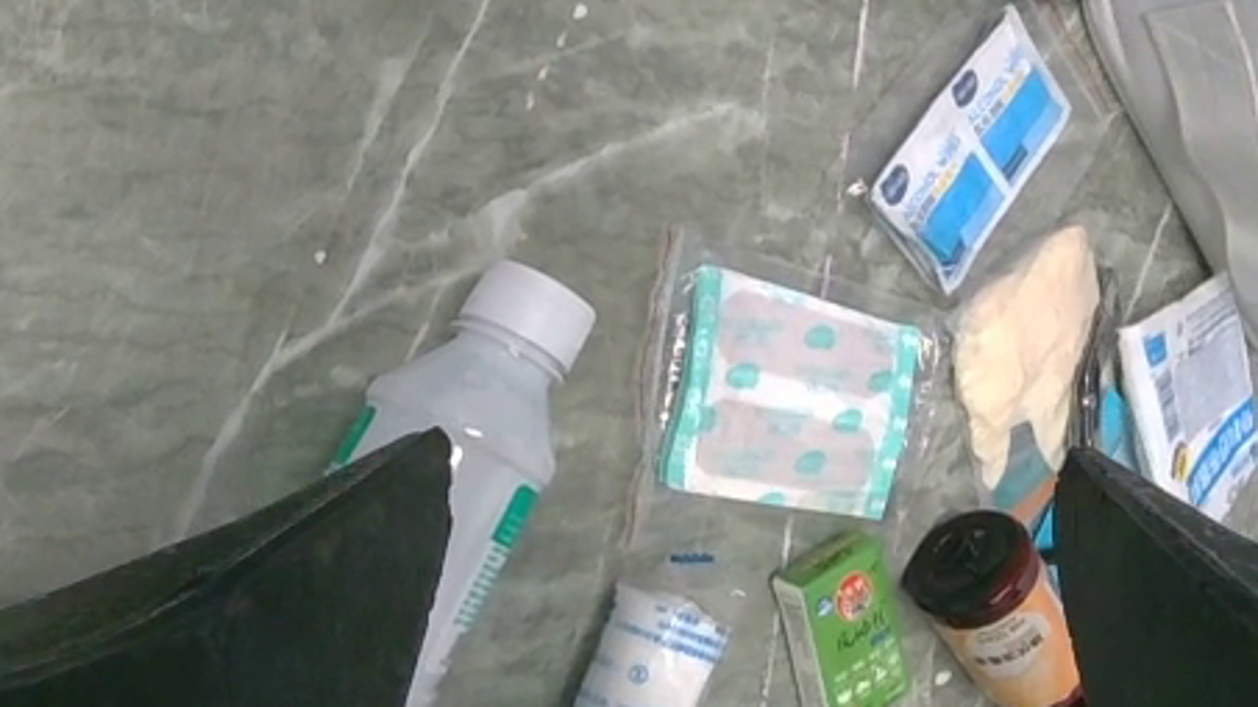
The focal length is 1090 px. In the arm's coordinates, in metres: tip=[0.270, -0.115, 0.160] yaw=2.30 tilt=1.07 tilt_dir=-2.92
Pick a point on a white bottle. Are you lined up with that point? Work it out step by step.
White bottle: at (477, 388)
Spot straight below the gripper: (413, 408)
Offset right in the image ≈ 0.012 m
Offset up in the image ≈ 0.004 m
Image right, in the arm's axes = (cos(yaw), sin(yaw)) = (cos(2.30), sin(2.30)) = (-0.666, 0.746)
Image up, in the arm's axes = (-sin(yaw), cos(yaw)) = (-0.746, -0.666)
Move = offset right × image right + offset up × image up = 0.012 × (-0.666, 0.746) + 0.004 × (-0.746, -0.666) = (-0.011, 0.006) m
Goal = tip + move = (0.270, -0.115) + (-0.011, 0.006) = (0.259, -0.109) m
Distance to move = √((-0.011)² + 0.006²) = 0.013 m
Lined up (within 0.02 m)? 0.013 < 0.02, so yes
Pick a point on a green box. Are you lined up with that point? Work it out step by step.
Green box: at (836, 591)
Spot straight below the gripper: (413, 408)
Offset right in the image ≈ 0.142 m
Offset up in the image ≈ -0.064 m
Image right, in the arm's axes = (cos(yaw), sin(yaw)) = (cos(2.30), sin(2.30)) = (-0.666, 0.746)
Image up, in the arm's axes = (-sin(yaw), cos(yaw)) = (-0.746, -0.666)
Move = offset right × image right + offset up × image up = 0.142 × (-0.666, 0.746) + (-0.064) × (-0.746, -0.666) = (-0.047, 0.149) m
Goal = tip + move = (0.270, -0.115) + (-0.047, 0.149) = (0.223, 0.034) m
Distance to move = √((-0.047)² + 0.149²) = 0.156 m
Lined up (within 0.02 m)? 0.156 ≥ 0.02, so no
